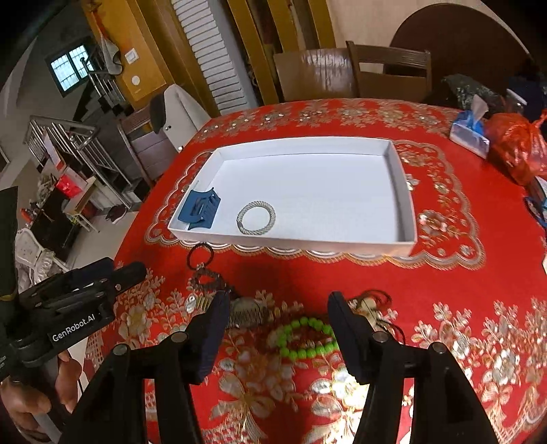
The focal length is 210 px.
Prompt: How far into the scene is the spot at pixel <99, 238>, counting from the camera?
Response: about 185.3 cm

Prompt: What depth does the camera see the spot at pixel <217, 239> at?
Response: about 28.2 cm

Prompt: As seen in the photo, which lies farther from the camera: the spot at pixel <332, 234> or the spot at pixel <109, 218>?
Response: the spot at pixel <109, 218>

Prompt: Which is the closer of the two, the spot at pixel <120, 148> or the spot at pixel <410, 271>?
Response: the spot at pixel <410, 271>

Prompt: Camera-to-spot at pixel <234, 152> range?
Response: about 39.4 cm

